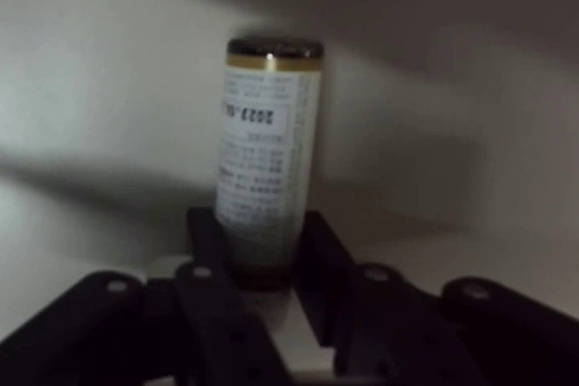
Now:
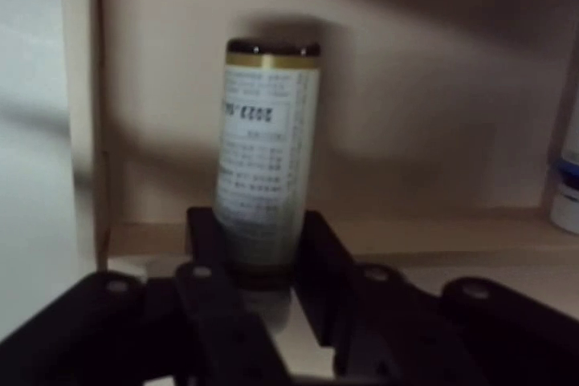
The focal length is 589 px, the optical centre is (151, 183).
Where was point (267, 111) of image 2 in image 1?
moved
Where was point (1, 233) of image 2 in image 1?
out of view
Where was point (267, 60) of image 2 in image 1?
moved
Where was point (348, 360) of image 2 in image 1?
on the gripper
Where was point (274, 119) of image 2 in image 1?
moved
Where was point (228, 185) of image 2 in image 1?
moved
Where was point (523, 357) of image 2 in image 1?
on the gripper
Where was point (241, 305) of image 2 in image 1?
on the gripper
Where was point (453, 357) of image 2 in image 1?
on the gripper
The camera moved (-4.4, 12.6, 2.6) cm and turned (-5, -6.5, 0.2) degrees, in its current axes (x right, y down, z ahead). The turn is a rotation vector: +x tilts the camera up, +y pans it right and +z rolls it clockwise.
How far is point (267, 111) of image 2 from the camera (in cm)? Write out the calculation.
Same point in image 1: it moved, so can't triangulate
Depth ≈ 14.2 cm
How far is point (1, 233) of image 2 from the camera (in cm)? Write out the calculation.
Same point in image 1: out of view, so can't triangulate
Depth ≈ 19.9 cm
